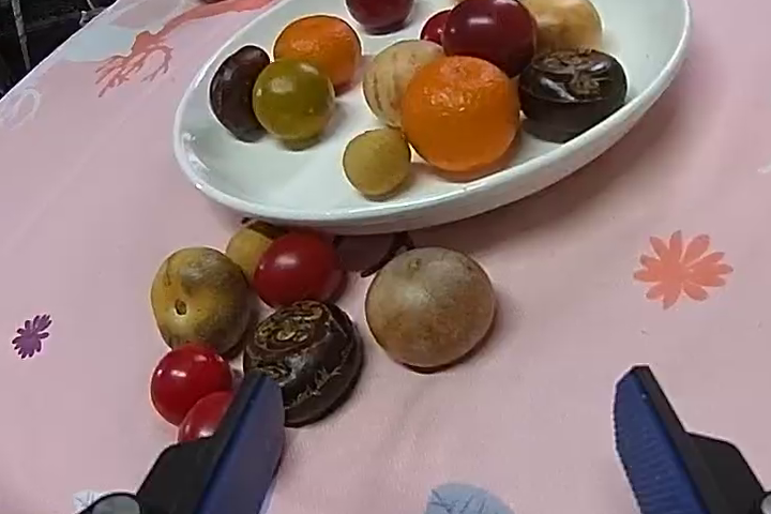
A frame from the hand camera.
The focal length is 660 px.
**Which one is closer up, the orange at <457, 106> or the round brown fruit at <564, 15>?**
orange

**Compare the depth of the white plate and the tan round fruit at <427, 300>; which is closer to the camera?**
tan round fruit

